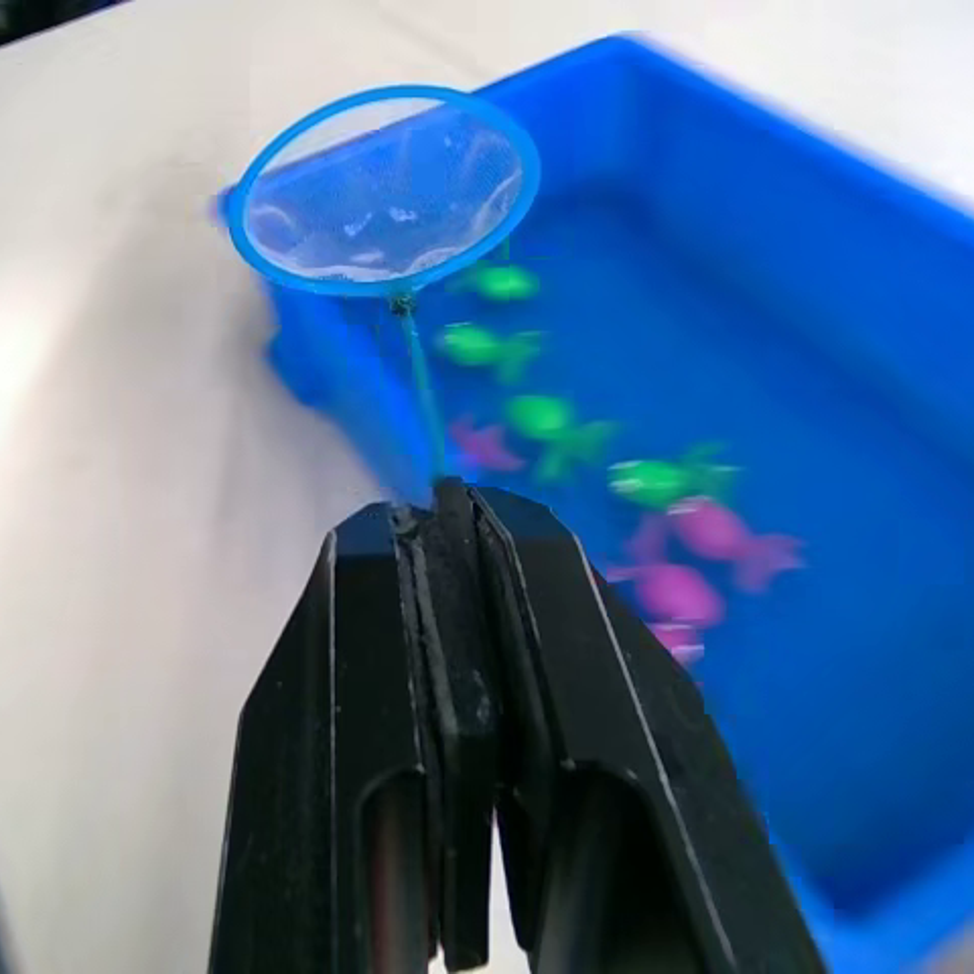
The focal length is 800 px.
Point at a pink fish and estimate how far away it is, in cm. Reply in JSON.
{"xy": [711, 528], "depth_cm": 25.1}
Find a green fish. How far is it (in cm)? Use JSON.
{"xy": [538, 416], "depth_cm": 28.8}
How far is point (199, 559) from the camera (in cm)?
29.4
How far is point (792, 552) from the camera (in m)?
0.25
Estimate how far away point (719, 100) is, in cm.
30.9
